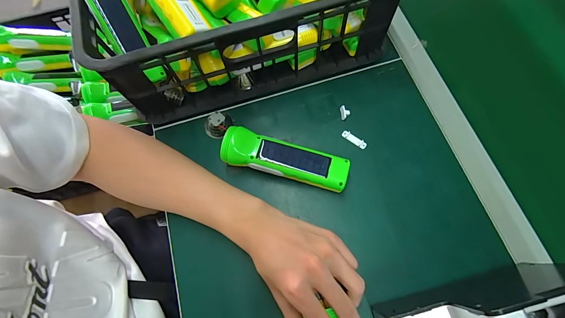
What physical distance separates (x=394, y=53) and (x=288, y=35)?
0.184 metres

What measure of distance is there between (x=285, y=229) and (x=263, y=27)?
22.5 centimetres

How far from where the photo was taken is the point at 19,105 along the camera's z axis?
0.918 feet

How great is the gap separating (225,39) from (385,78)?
0.823 ft

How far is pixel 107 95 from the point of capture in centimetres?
55.9

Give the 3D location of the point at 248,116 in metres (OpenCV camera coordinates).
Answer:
(-0.052, -0.065, 0.431)

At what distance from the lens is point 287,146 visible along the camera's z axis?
1.193 feet

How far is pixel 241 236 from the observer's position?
318 mm

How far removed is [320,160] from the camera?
1.177 ft

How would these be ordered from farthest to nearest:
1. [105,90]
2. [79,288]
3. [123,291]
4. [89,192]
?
1. [89,192]
2. [105,90]
3. [123,291]
4. [79,288]

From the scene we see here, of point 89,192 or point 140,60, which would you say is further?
point 89,192

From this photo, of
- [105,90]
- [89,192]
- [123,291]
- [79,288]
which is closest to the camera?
[79,288]

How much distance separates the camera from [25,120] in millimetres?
280

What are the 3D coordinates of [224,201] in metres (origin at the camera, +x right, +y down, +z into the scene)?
(-0.067, 0.049, 0.327)

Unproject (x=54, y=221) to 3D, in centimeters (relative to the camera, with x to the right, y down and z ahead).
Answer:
(-24.5, 6.7, 30.4)

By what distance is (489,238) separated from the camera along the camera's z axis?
1.087ft

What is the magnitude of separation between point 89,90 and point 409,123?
58.6cm

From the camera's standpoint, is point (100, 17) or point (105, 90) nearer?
point (100, 17)

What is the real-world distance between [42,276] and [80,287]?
4.8cm

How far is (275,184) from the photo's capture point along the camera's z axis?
38.6 centimetres

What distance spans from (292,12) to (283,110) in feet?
0.481

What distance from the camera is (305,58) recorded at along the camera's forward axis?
16.48 inches
